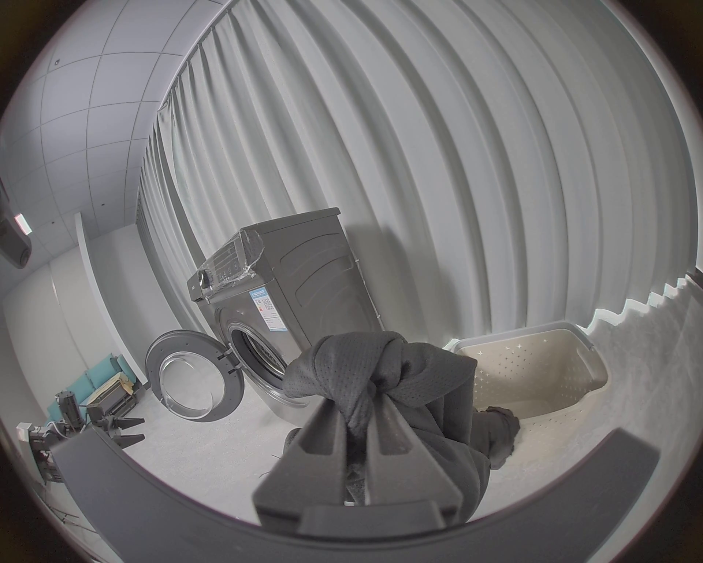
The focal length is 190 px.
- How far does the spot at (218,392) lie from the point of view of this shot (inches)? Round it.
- 25 inches.
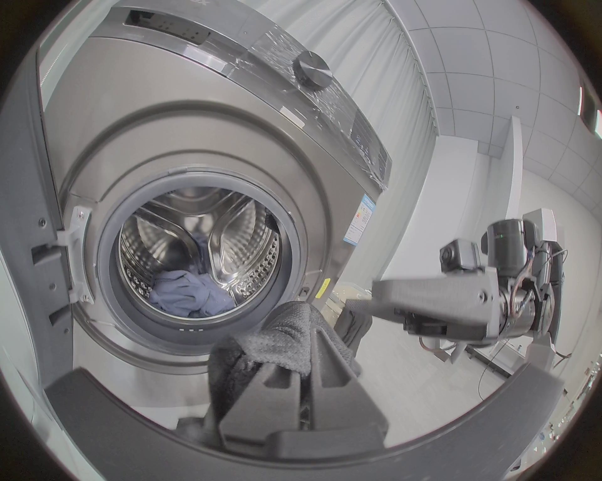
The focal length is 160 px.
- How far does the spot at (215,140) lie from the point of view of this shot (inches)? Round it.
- 6 inches.
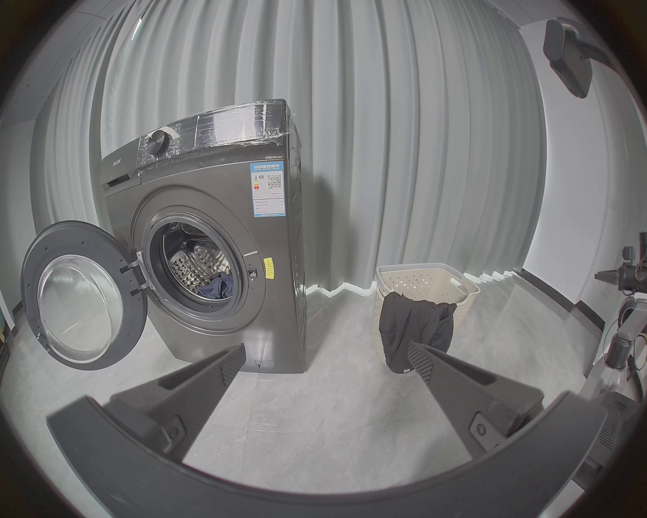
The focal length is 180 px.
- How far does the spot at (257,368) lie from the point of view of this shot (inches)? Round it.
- 23 inches.
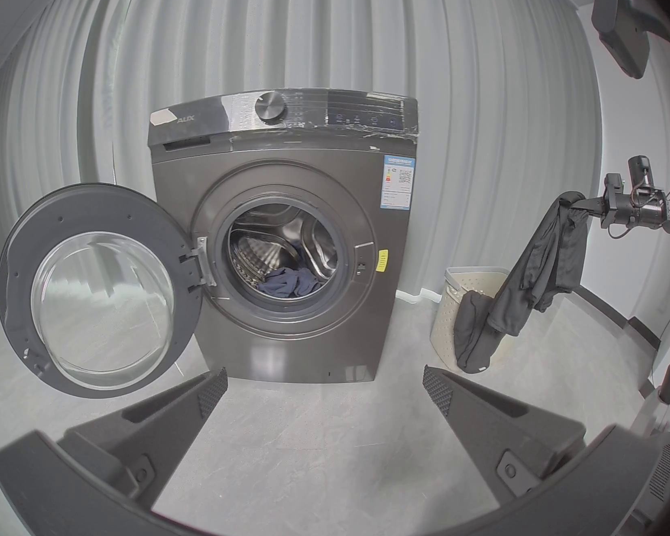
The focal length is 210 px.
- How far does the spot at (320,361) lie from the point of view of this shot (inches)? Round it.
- 25 inches.
